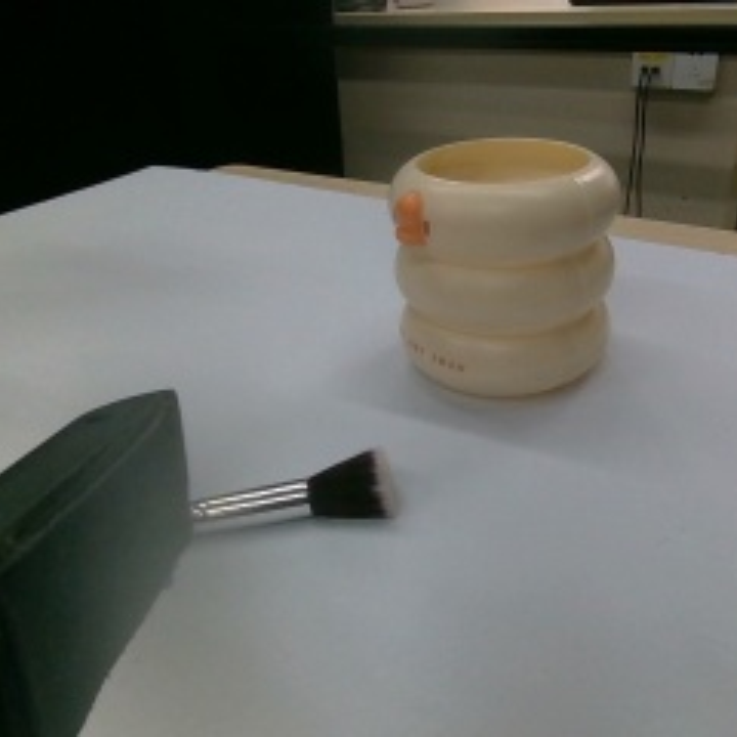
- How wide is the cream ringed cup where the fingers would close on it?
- Roughly 9.4 cm
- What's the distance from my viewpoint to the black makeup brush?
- Roughly 24.1 cm
